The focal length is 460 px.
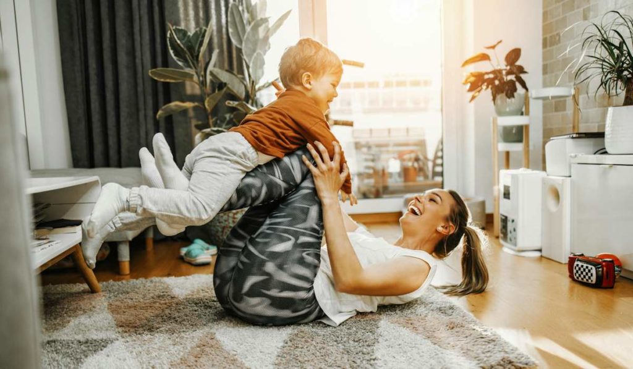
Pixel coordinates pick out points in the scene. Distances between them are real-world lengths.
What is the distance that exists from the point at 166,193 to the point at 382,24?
2.94m

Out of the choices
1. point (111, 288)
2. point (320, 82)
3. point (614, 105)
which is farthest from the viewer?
point (614, 105)

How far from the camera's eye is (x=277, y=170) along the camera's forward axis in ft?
4.64

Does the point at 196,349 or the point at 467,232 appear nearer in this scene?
the point at 196,349

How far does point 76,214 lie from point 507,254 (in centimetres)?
219

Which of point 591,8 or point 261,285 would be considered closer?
point 261,285

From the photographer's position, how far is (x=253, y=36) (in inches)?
111

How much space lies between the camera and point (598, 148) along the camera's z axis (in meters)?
2.31

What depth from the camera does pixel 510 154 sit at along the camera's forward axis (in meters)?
3.39

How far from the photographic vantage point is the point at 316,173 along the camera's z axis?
4.63 feet

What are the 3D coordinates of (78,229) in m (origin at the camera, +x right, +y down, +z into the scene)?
(-0.98, 0.18, 1.88)

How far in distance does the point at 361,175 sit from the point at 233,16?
5.51ft

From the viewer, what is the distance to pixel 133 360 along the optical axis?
3.98 ft

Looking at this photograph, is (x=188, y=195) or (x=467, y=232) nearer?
(x=188, y=195)

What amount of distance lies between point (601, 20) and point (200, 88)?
2.47m

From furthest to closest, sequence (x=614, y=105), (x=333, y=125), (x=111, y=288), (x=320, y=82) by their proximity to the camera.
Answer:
1. (x=333, y=125)
2. (x=614, y=105)
3. (x=111, y=288)
4. (x=320, y=82)

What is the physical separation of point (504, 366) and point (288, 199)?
0.75 metres

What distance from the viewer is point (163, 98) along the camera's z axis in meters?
3.14

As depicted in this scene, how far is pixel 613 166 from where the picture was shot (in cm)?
206

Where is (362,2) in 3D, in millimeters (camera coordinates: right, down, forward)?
(366, -1445, 3637)

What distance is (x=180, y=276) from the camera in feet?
7.24

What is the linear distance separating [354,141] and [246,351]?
9.02ft

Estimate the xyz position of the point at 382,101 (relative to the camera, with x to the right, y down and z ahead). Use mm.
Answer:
(556, -693, 3826)
